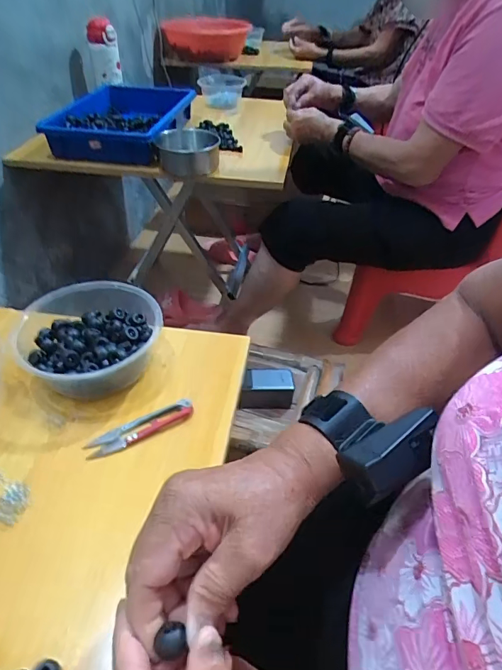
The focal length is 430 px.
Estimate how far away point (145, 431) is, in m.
0.398
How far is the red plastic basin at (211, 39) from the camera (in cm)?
148.8
